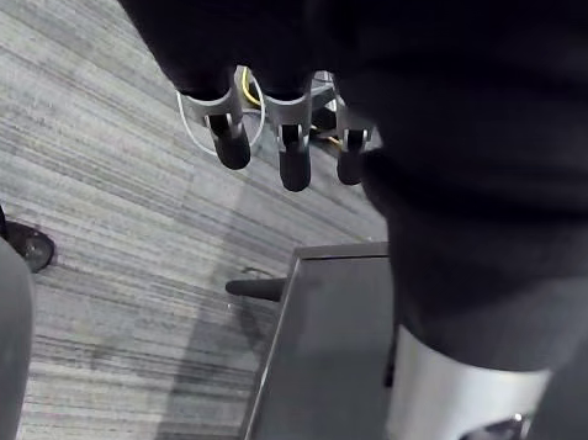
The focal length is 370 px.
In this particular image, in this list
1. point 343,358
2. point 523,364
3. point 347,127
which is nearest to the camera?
point 523,364

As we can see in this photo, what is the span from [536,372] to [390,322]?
0.901 feet

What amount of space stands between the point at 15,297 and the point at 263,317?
59.6cm

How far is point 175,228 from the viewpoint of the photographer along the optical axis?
651mm

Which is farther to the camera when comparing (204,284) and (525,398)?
(204,284)

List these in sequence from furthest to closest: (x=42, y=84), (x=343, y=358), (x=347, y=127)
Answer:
1. (x=42, y=84)
2. (x=343, y=358)
3. (x=347, y=127)

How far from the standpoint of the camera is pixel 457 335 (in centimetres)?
6.5

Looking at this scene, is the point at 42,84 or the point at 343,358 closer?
the point at 343,358

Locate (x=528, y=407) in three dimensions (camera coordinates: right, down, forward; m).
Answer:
(0.050, 0.040, 0.073)

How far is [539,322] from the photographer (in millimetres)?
58

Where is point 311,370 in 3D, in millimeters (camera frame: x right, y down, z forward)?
(19, 163, 399)

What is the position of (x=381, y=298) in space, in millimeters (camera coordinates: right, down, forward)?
(84, 76, 348)

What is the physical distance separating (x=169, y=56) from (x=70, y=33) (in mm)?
622

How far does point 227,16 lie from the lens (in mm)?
85

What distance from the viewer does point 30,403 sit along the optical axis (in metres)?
0.54

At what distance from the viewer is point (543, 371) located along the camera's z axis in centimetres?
6.6

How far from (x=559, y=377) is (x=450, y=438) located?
186 mm

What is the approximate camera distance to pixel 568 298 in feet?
0.18

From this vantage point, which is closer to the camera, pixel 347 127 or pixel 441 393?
pixel 441 393

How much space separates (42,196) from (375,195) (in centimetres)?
61.4

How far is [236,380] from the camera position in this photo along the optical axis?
68.8 cm

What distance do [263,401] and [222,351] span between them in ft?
0.78

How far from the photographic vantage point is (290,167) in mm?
193
